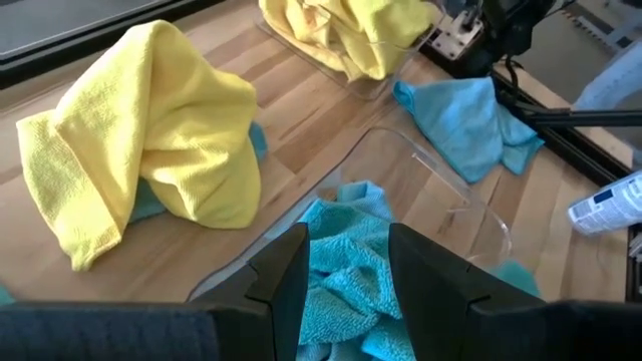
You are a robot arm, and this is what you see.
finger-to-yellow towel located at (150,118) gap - 0.234 m.
